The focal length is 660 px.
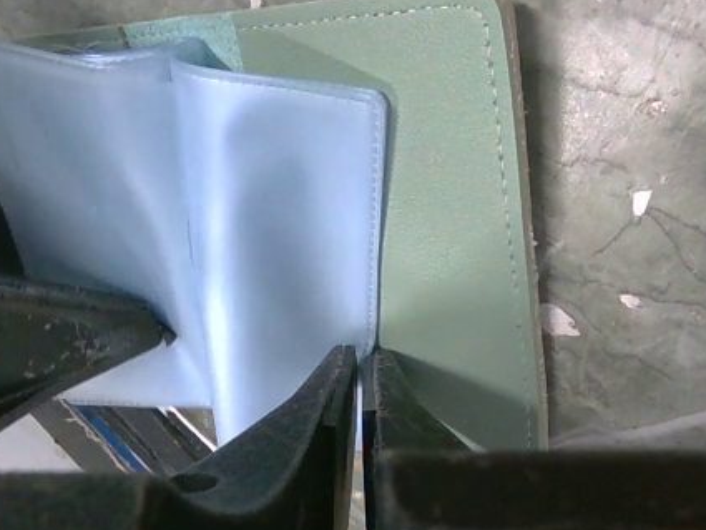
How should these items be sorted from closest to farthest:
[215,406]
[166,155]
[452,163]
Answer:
[452,163] → [166,155] → [215,406]

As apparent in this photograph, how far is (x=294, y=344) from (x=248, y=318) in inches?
0.49

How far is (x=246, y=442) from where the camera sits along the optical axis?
91 millimetres

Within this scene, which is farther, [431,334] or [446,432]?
[431,334]

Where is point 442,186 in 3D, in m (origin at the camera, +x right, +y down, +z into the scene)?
(0.016, -0.014, 0.117)

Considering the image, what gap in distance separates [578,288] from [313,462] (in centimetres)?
5.7

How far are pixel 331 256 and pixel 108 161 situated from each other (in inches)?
2.33

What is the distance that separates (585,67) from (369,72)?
1.52 inches

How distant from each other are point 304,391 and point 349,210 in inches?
1.44

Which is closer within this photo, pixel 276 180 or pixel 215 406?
pixel 276 180

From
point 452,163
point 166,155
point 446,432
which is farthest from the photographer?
point 166,155

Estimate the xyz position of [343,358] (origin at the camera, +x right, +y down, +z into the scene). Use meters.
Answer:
(-0.002, 0.019, 0.136)

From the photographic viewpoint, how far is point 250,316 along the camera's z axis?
15.2cm

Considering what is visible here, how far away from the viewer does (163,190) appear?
15.4 cm

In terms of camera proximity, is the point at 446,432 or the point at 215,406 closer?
the point at 446,432

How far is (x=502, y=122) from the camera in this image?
105 mm

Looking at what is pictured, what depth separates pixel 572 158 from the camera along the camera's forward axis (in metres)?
0.10

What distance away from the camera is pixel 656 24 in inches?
3.44

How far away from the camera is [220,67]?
143 millimetres

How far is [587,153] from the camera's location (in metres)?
0.10

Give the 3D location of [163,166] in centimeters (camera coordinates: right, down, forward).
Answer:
(-4.3, -2.2, 15.1)

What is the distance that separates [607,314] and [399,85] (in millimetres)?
54

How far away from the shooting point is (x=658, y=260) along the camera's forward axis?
0.331ft
